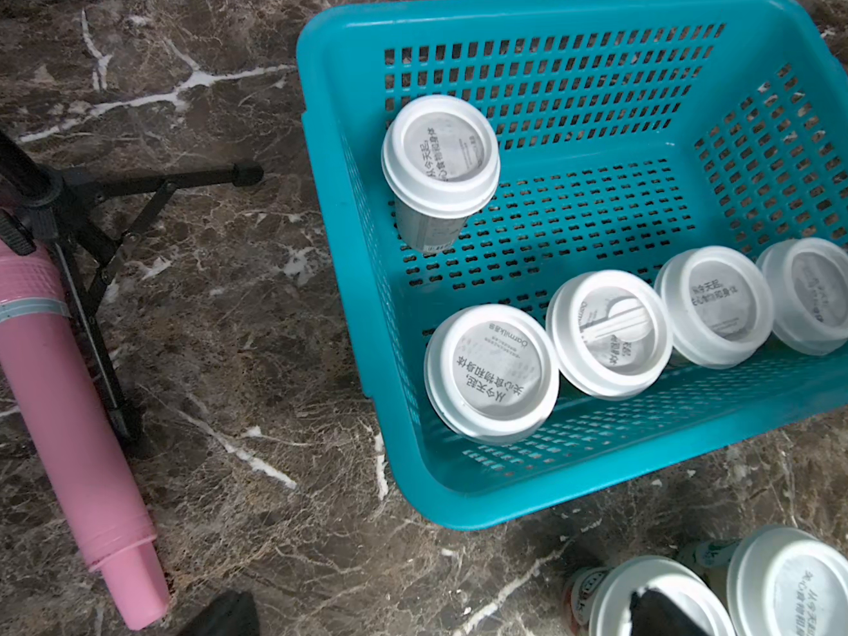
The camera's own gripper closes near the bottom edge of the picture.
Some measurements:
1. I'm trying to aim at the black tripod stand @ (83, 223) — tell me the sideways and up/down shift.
19.0 cm to the left, 4.7 cm up.
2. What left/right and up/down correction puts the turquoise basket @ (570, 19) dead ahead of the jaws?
8.0 cm to the right, 14.6 cm up.
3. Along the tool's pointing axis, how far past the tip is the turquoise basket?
26.7 cm.
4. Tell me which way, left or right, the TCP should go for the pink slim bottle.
Left.
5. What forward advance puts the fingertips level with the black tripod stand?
17.5 cm.
